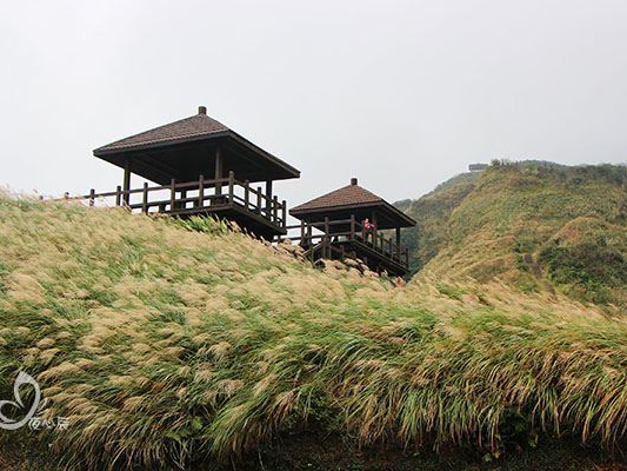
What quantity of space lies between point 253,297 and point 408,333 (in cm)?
225

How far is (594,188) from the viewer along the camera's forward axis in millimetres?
54825

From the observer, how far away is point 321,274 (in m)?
9.58

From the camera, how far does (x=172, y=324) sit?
25.2ft

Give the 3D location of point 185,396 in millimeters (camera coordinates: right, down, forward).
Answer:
(-1338, 1676, 6734)

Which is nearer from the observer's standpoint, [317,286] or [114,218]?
[317,286]

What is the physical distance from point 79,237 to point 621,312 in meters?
8.65

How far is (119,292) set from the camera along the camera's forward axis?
8.66m

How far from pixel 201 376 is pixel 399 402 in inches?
82.6

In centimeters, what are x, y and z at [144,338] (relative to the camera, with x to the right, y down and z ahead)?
(-197, 120, 751)

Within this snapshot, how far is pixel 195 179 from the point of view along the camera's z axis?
22.4m

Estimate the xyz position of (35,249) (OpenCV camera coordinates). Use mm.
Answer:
(-4495, 219, 10495)

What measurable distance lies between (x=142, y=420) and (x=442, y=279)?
4.37m

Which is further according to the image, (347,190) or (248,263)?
(347,190)

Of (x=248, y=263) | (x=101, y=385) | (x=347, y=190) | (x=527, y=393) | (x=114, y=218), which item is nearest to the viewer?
(x=527, y=393)

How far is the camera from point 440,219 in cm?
7124

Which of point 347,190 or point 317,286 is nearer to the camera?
point 317,286

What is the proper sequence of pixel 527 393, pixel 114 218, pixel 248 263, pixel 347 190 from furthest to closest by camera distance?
1. pixel 347 190
2. pixel 114 218
3. pixel 248 263
4. pixel 527 393

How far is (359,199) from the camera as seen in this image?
81.8ft

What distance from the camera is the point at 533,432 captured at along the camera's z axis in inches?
232

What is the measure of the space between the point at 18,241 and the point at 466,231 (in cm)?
5096

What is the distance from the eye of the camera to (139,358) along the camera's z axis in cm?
722

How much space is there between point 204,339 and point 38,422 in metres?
2.02
